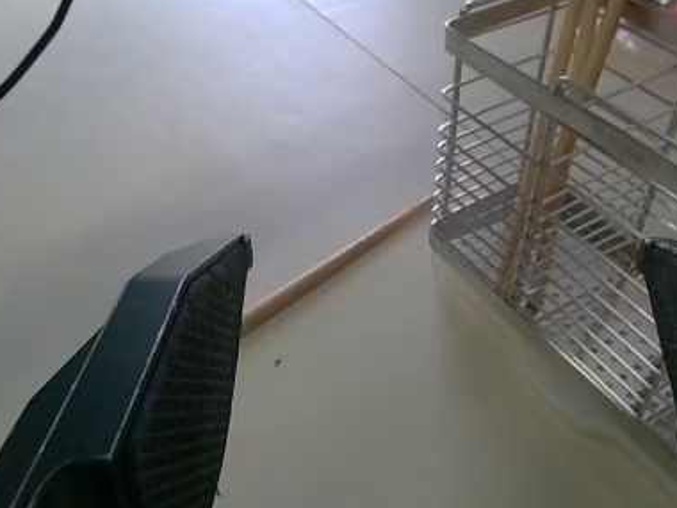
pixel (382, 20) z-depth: 60.1 cm
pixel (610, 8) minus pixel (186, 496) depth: 21.7 cm
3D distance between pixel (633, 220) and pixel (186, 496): 35.0 cm
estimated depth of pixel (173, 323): 7.2 cm
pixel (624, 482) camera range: 29.5 cm
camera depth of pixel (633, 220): 37.5 cm
